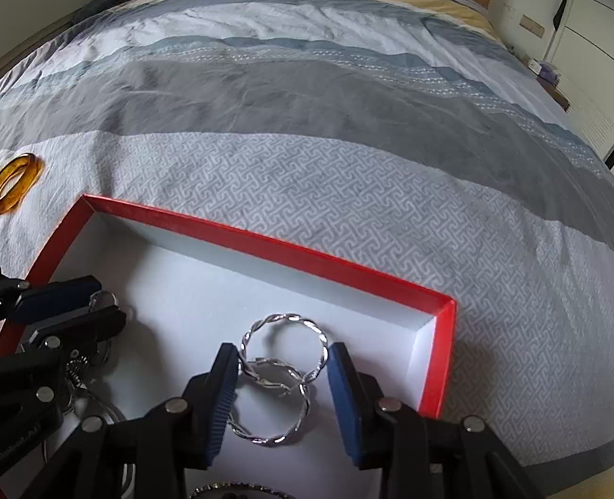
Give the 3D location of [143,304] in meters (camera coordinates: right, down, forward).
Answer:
(-0.081, 0.026, 0.127)

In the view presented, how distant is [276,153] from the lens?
6.96 inches

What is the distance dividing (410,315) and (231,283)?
0.08m

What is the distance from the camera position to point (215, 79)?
0.792 ft

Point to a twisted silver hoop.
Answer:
(284, 334)

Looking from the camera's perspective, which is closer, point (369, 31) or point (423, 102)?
point (423, 102)

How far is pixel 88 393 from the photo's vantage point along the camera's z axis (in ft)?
0.33

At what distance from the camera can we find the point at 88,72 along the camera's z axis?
29.8cm

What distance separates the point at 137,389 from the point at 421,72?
1.323 ft

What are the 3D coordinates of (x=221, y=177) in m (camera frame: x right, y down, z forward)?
(-0.051, -0.044, 0.166)

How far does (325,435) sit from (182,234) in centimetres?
10.8

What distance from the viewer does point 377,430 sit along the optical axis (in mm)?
68

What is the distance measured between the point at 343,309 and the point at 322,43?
36.2 centimetres

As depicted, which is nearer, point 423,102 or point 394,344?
point 394,344

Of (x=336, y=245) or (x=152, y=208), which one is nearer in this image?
(x=152, y=208)

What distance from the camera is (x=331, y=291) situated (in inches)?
4.73

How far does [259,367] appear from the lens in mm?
116

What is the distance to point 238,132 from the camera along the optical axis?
19.0cm
